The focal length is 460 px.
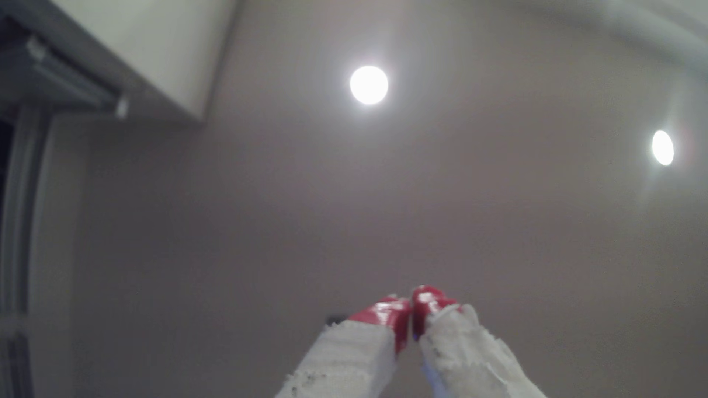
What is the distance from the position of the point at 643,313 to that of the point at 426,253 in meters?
0.99

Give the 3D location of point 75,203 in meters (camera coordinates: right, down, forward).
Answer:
(-1.475, -0.024, 1.801)

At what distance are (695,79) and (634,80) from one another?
19.51 inches

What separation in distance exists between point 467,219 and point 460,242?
8.9 cm

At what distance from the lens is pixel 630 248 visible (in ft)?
5.18

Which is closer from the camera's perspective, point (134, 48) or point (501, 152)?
point (134, 48)

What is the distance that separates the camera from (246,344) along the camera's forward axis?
162.2 cm

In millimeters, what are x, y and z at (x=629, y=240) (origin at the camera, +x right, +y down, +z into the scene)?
(1055, 132, 1582)

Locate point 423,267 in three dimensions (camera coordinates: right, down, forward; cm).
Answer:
(18.4, 21.2, 161.8)

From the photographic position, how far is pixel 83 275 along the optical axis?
1.70m

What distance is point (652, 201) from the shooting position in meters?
1.59

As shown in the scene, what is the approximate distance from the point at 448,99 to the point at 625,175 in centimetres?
81.4

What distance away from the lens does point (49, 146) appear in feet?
5.18

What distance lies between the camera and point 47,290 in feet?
5.31

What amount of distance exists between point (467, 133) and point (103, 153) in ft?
5.32

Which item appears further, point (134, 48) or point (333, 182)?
point (333, 182)

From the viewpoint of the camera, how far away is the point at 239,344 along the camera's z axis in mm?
1623

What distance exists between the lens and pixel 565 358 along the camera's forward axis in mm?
1539

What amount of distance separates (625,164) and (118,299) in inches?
88.75

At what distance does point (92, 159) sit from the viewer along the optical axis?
1772 mm
